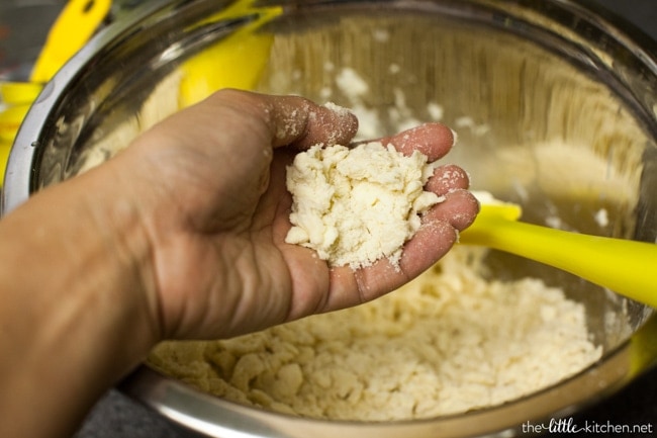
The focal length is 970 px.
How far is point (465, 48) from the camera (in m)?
0.507
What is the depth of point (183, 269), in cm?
37.1
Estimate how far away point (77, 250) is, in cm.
35.3
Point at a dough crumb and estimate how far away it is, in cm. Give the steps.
Pixel: (357, 202)
Endpoints: (290, 214), (438, 196)
Apparent size = √((438 − 290)² + (214 − 196)²) = 149 px
Physical size ≈ 6.5 cm
Distance from the camera = focal length × physical size ÷ apparent size = 970 × 6.5 ÷ 149 = 42.3 cm
